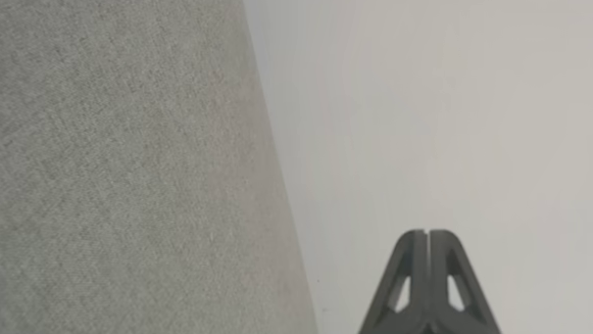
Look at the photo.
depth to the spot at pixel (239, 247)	12 inches.
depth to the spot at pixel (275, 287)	15 inches.
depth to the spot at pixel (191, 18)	11 inches.
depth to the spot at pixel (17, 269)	7 inches.
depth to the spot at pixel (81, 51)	8 inches.
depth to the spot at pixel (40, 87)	7 inches.
